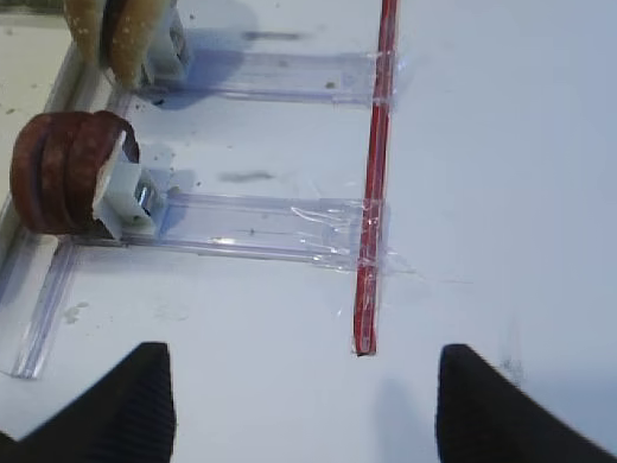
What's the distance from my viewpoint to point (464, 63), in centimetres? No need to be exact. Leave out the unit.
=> 37
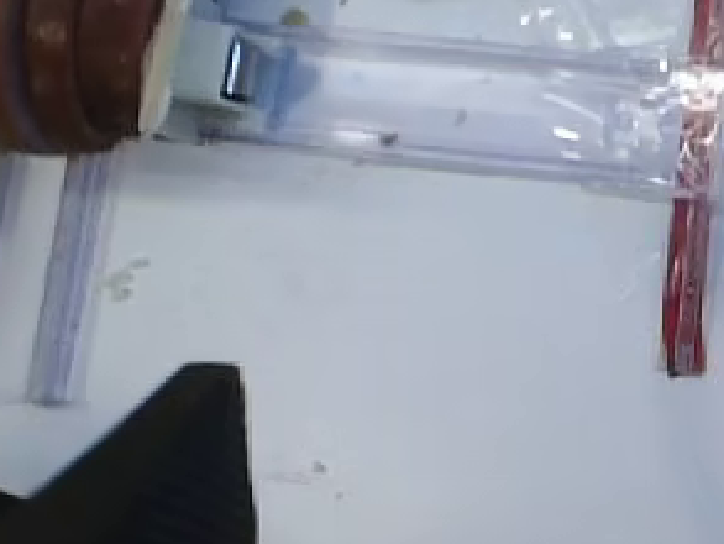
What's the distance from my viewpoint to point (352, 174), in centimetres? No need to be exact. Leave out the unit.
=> 33
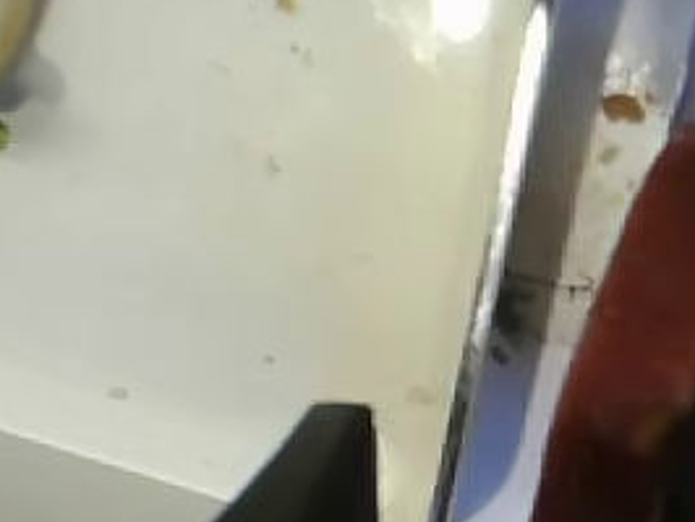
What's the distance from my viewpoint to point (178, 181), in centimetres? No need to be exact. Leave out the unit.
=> 21
